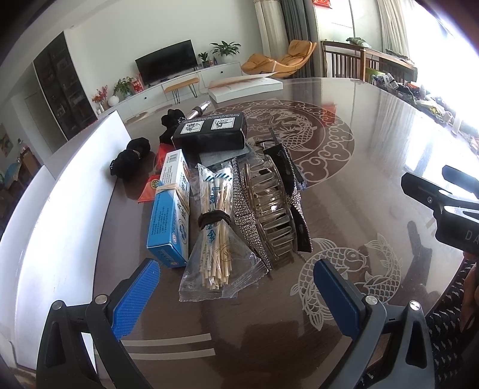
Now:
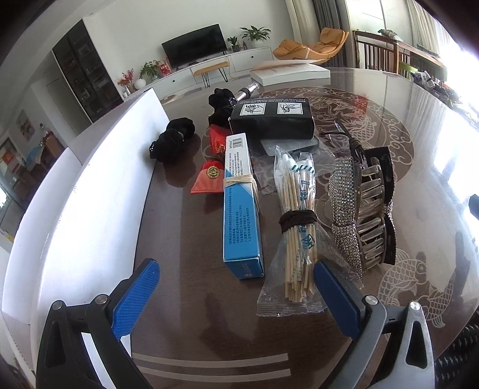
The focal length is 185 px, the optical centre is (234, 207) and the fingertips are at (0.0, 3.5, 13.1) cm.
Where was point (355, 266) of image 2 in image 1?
[259, 252]
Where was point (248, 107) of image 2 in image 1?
[188, 126]
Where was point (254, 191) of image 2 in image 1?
[178, 195]
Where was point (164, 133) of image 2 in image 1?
[122, 152]
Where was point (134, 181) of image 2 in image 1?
[96, 195]
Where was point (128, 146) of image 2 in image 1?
[93, 164]
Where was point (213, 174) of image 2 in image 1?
[155, 186]
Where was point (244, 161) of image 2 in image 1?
[174, 173]
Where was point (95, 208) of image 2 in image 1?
[64, 217]
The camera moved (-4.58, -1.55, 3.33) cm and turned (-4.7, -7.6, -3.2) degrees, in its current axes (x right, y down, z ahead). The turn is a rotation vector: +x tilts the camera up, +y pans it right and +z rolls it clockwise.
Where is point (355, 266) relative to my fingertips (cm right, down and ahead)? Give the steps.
In image 1: (259, 252)
Lens distortion: too large to triangulate
Depth ≈ 10.1 cm
Right of the camera ≈ 8.2 cm
Down from the camera ≈ 4.0 cm
Offset = (right, down, depth) - fingertips = (8.2, 4.0, 10.1) - (0.0, 3.5, 13.1) = (8.2, 0.5, -3.0) cm
Between the fingers? no
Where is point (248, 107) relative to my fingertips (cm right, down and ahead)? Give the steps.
In image 1: (188, 126)
Lens distortion: too large to triangulate
Depth ≈ 21.5 cm
Right of the camera ≈ 1.8 cm
Down from the camera ≈ -13.1 cm
Offset = (right, down, depth) - fingertips = (1.8, -13.1, 21.5) - (0.0, 3.5, 13.1) = (1.8, -16.6, 8.4) cm
Between the fingers? no
